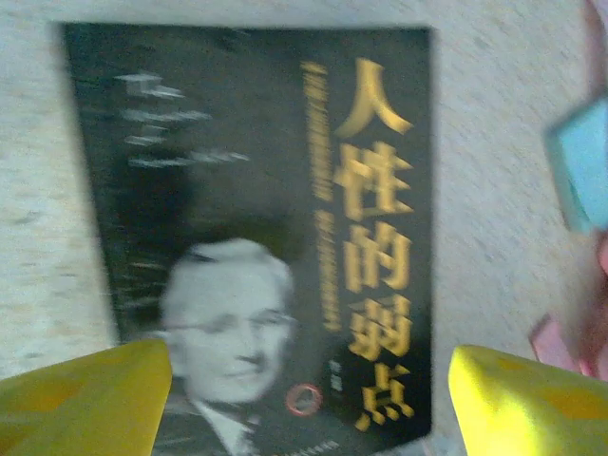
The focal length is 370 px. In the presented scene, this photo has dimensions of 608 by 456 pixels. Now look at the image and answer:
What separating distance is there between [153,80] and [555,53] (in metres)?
0.248

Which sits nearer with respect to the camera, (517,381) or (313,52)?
(517,381)

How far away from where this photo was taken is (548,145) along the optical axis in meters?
0.246

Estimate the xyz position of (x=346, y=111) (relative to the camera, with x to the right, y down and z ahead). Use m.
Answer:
(0.018, -0.050, 0.159)

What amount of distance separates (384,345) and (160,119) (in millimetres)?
144

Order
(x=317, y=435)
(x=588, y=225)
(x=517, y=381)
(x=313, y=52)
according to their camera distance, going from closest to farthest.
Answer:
(x=517, y=381) < (x=313, y=52) < (x=317, y=435) < (x=588, y=225)

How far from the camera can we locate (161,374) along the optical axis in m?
0.089

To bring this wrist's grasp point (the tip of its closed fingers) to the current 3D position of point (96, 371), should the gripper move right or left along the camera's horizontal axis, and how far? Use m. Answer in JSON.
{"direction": "left", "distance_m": 0.043}

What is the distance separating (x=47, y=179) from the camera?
138mm

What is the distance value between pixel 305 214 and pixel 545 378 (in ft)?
0.354

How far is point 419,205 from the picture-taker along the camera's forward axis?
175 millimetres

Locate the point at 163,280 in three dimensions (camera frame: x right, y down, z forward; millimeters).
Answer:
(-55, 21, 146)

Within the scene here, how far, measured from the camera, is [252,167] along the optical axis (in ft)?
0.498

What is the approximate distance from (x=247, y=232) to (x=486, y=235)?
0.161 metres

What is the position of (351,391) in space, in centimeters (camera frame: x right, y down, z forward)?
(2.3, 8.2, 18.3)

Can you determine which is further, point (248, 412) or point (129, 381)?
point (248, 412)

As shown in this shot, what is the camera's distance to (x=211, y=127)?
0.144 meters

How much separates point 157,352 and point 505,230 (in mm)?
229

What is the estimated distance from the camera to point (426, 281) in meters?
0.183

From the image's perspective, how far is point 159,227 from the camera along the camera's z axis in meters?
0.143

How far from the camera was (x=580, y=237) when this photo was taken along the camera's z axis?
0.274 metres

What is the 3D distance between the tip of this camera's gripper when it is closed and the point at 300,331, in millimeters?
79

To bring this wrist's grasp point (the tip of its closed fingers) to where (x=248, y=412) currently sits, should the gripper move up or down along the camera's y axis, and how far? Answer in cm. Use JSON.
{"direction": "down", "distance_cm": 5.0}

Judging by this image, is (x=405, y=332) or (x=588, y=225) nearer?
(x=405, y=332)

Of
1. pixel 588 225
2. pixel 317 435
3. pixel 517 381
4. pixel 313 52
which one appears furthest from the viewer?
pixel 588 225

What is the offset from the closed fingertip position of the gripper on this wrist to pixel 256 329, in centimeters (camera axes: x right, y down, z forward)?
(-2.2, 1.1, 7.0)
